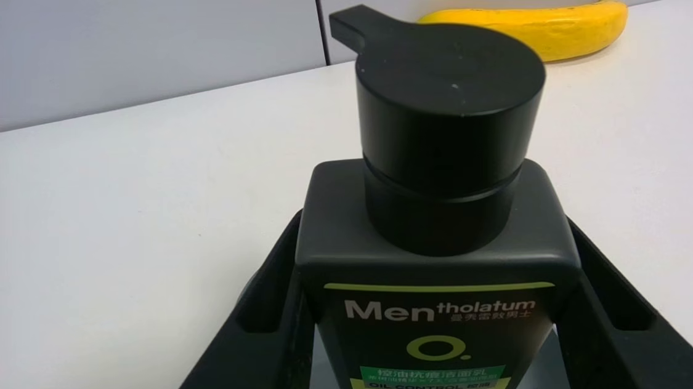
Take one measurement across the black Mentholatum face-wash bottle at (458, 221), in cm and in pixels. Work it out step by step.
True size ≈ 6.2 cm
Edges: (306, 199), (572, 238)
Apparent size = sqrt((572 - 306)^2 + (238 - 199)^2) = 269 px
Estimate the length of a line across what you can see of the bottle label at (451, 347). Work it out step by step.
True size ≈ 5.4 cm
Edges: (340, 348), (538, 347)
Apparent size = sqrt((538 - 340)^2 + (348 - 347)^2) = 198 px
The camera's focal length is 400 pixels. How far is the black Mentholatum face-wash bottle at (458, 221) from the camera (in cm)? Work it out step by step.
Distance from the camera = focal length * true size / apparent size = 400 * 6.2 / 269 = 9.2 cm
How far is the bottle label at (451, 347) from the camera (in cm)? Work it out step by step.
Distance from the camera = focal length * true size / apparent size = 400 * 5.4 / 198 = 10.9 cm
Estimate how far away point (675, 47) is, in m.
0.363
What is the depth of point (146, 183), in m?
0.266
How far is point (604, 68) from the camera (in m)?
0.339
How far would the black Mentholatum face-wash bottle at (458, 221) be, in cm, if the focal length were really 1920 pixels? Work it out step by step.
Distance from the camera = focal length * true size / apparent size = 1920 * 6.2 / 269 = 44.3 cm
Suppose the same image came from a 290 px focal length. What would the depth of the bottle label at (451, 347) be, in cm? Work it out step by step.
Distance from the camera = focal length * true size / apparent size = 290 * 5.4 / 198 = 7.9 cm
